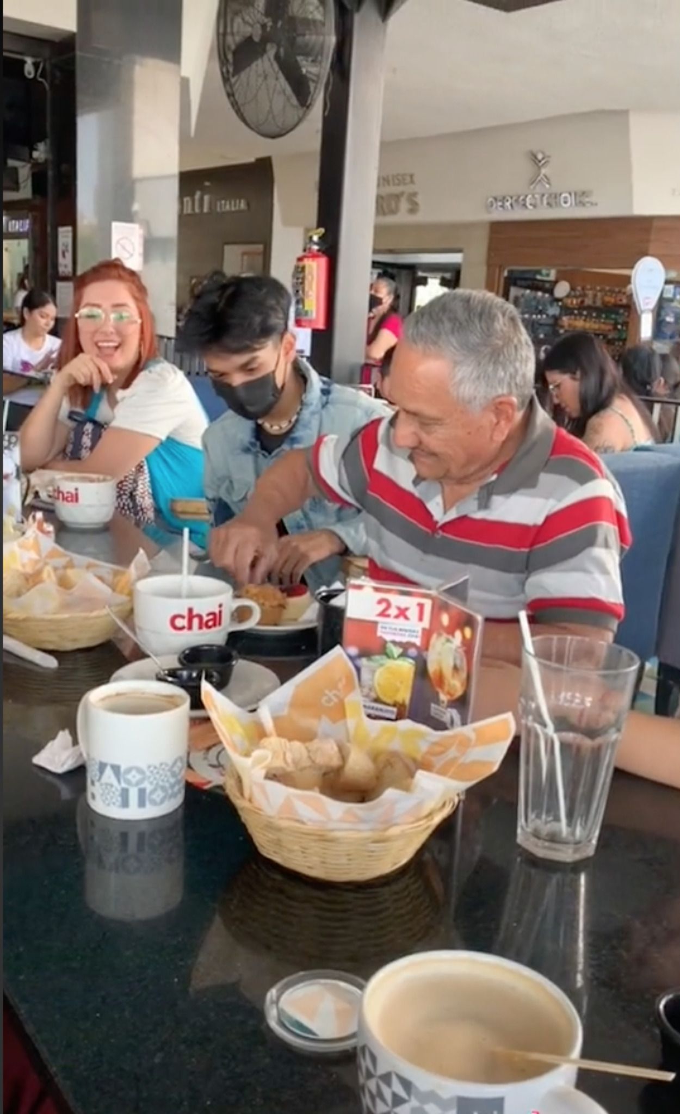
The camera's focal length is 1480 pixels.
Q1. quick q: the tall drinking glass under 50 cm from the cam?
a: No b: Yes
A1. a

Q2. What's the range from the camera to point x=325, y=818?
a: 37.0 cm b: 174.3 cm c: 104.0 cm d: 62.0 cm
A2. c

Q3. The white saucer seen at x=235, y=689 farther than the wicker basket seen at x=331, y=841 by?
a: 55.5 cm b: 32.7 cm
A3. b

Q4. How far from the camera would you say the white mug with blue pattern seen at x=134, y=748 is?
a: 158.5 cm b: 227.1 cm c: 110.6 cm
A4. c

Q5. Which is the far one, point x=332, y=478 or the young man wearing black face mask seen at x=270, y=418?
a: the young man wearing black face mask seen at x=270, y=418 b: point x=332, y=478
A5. a

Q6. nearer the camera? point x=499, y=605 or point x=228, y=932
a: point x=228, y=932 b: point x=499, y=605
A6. a

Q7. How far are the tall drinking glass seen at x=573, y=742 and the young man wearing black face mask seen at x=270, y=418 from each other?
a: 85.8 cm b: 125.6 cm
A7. b

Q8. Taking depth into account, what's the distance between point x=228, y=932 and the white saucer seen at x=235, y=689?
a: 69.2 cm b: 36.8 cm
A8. b

